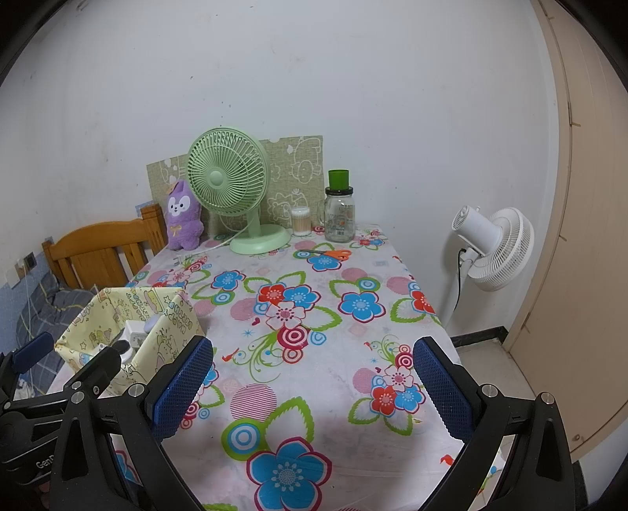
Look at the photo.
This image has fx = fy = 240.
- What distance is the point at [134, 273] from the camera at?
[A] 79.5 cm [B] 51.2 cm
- [A]
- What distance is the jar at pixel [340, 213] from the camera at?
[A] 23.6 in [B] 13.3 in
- [A]
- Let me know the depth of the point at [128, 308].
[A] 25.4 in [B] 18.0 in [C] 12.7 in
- [C]
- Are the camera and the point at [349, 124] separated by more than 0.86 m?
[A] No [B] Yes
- [A]
